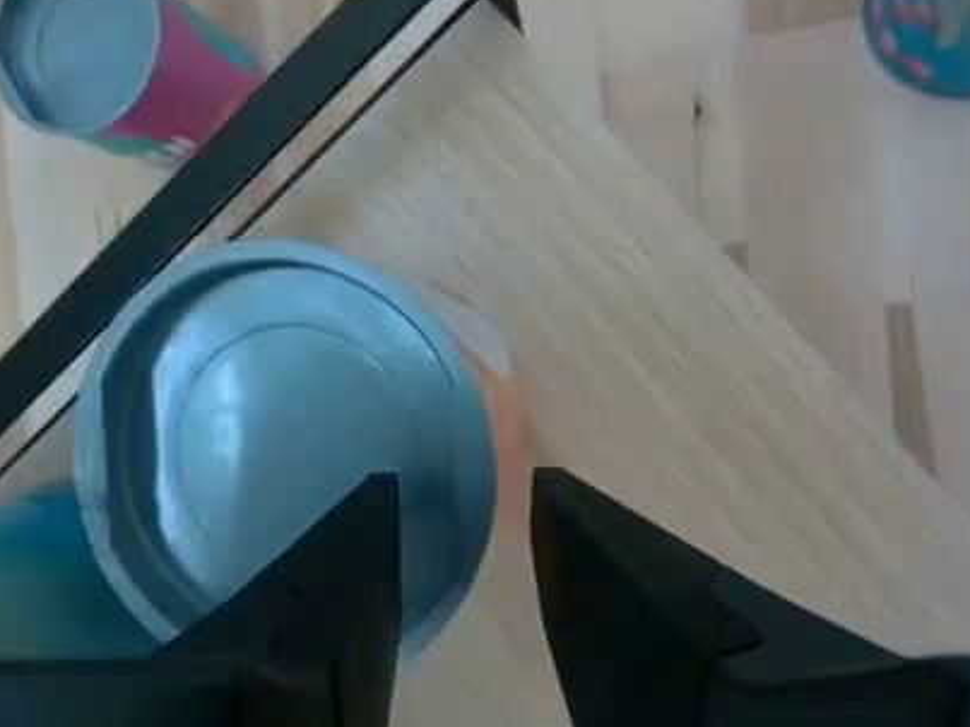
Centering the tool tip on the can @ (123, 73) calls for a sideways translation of ten centimetres left.
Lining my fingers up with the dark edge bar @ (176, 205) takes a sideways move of five centimetres left.
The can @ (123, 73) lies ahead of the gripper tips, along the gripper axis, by eighteen centimetres.
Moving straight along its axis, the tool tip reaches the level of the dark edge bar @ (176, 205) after four centimetres.
